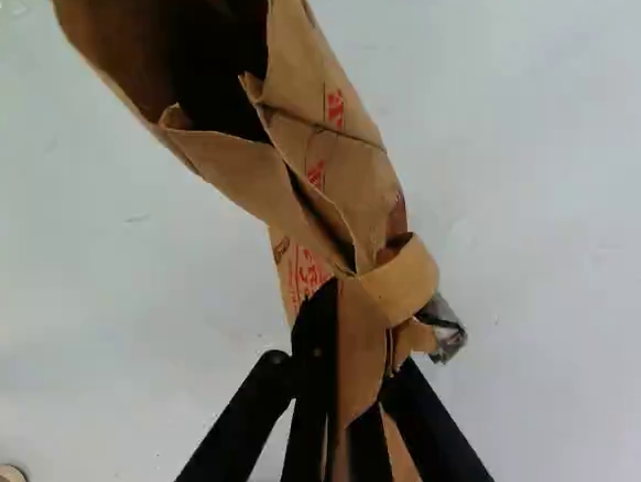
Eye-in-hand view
The spot at pixel column 618, row 51 is how far from the spot at pixel column 457, row 478 (mm)? Answer in JSON.
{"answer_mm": 902}
how far away is the spot at pixel column 464, row 128 from the camera in this shot
[mm] Answer in JSON.
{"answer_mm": 551}
Estimate the distance from the camera to the spot at pixel column 491, row 259. [mm] Answer in JSON.
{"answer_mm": 557}
i need the depth for the spot at pixel column 464, row 427
[mm] Answer in JSON.
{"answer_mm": 575}
depth of the spot at pixel column 593, row 215
[mm] Answer in JSON.
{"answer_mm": 535}
how far between the spot at pixel column 593, row 215 and the spot at pixel column 163, row 167
[mm] Answer in JSON.
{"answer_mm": 956}
